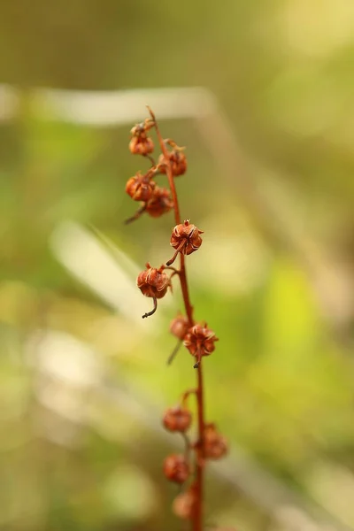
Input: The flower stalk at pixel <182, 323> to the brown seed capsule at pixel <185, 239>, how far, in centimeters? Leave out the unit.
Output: 3.3
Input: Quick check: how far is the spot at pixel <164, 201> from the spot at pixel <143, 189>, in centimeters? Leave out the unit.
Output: 0.6
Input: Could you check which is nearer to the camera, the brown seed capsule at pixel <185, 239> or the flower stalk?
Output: brown seed capsule
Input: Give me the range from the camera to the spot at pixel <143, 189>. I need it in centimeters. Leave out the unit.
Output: 18.1
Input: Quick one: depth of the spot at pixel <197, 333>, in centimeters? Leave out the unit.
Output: 17.6
